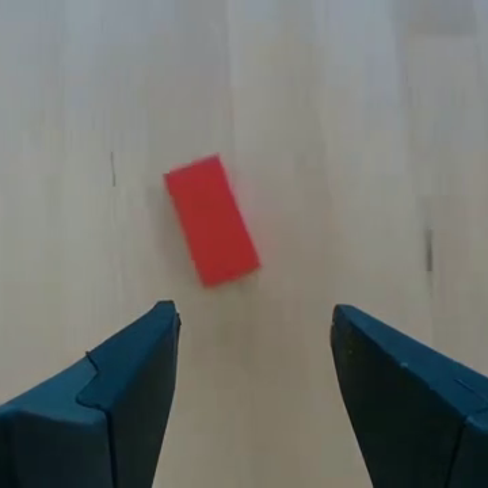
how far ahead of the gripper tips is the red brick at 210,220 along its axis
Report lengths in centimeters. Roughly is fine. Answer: Projected onto the approach axis, the distance from the fingertips to the red brick at 210,220 comes to 12 cm.
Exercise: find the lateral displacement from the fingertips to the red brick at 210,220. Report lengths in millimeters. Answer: Measured sideways from the fingers, the position of the red brick at 210,220 is 14 mm to the left.
